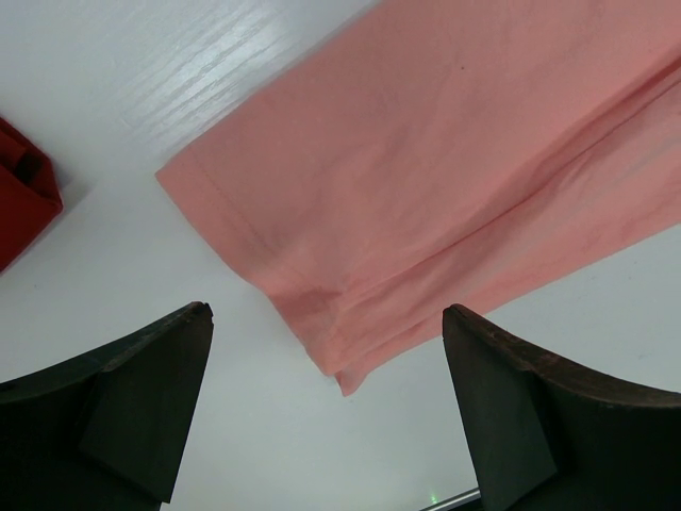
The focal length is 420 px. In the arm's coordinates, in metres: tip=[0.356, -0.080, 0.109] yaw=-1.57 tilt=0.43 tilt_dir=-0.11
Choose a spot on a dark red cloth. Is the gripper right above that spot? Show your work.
Dark red cloth: pixel (29, 192)
Going straight down, the gripper lands at: (324, 220)
Gap right in the picture ≈ -0.137 m
Gap up in the picture ≈ 0.026 m
Picture right, in the arm's axes = (cos(yaw), sin(yaw)) = (cos(-1.57), sin(-1.57)) = (0.001, -1.000)
Picture up, in the arm's axes = (-sin(yaw), cos(yaw)) = (1.000, 0.001)
Move = gap right × picture right + gap up × picture up = -0.137 × (0.001, -1.000) + 0.026 × (1.000, 0.001) = (0.026, 0.137) m
New position = tip + move = (0.356, -0.080) + (0.026, 0.137) = (0.382, 0.057) m
Distance to move = √(0.026² + 0.137²) = 0.139 m
Lined up (within 0.02 m)? 0.139 ≥ 0.02, so no
